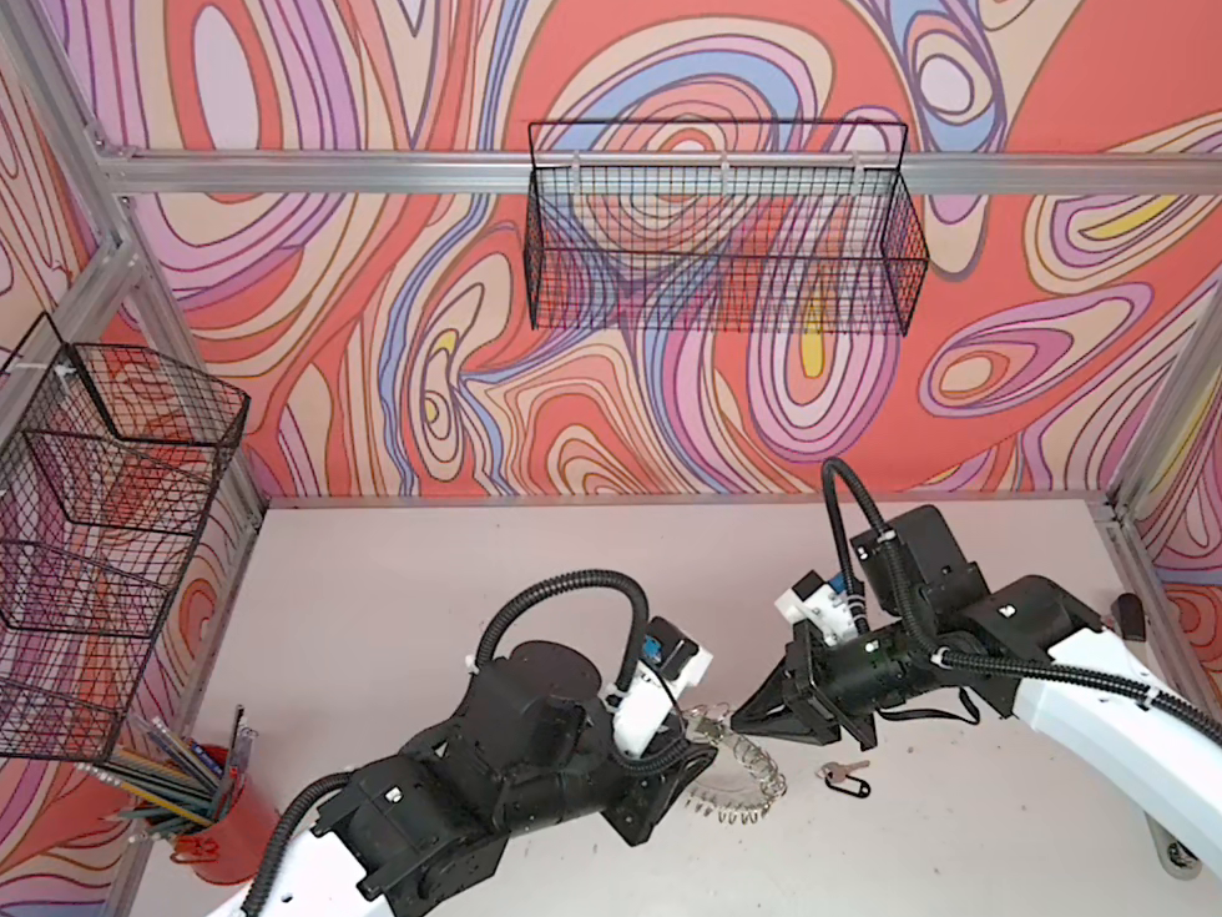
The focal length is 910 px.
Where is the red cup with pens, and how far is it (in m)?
(173, 780), 0.852 m
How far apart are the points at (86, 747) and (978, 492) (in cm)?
110.5
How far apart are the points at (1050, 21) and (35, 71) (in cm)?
93.3
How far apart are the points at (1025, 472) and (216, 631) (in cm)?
109.4
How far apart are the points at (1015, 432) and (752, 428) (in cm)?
35.5
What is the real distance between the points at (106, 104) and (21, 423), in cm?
35.1
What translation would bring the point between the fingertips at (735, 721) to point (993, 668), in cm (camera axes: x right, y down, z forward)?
14.4, -6.0, -18.3
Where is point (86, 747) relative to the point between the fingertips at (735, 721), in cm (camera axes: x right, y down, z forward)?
-50.1, 1.3, -4.9
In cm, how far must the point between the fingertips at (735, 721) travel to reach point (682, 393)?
54.6
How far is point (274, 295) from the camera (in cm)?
104.9
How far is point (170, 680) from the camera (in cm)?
107.1
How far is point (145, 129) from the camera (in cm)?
89.9
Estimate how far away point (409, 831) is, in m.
0.491
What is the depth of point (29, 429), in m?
0.769
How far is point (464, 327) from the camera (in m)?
1.091
